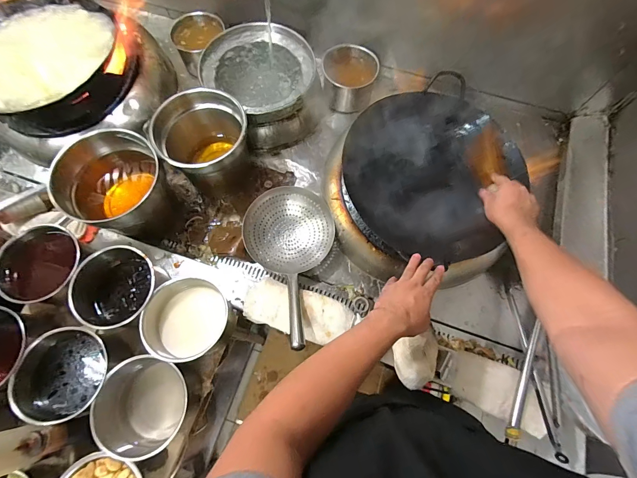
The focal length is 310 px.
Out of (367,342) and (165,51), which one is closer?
(367,342)

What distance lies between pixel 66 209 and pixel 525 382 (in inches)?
41.98

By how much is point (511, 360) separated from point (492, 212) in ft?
1.32

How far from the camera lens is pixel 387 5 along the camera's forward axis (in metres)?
0.94

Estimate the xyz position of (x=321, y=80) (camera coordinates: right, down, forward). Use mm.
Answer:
(8, -482, 953)

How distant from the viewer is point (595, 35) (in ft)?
2.42

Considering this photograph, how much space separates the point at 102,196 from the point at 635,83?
4.398 feet

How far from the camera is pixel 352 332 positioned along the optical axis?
46.0 cm

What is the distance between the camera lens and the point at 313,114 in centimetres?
94.1

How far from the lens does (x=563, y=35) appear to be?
77.4 cm

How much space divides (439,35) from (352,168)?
606 mm

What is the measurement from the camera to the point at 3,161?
3.071 ft

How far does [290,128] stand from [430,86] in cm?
38.7

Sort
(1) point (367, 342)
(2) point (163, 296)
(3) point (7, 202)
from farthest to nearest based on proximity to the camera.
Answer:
(3) point (7, 202)
(2) point (163, 296)
(1) point (367, 342)

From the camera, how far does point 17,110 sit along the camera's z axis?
0.78 meters

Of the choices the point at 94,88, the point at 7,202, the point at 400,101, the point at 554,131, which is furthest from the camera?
the point at 554,131

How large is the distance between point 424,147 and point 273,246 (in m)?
0.46

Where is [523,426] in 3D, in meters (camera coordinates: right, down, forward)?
(0.427, 0.390, 0.653)

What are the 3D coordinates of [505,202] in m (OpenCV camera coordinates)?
(0.353, -0.069, 0.593)

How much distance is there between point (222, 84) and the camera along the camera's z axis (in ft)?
2.87

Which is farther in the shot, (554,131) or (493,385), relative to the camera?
(554,131)

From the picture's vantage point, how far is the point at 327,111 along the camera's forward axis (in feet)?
3.21

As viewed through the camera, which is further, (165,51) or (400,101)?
(165,51)
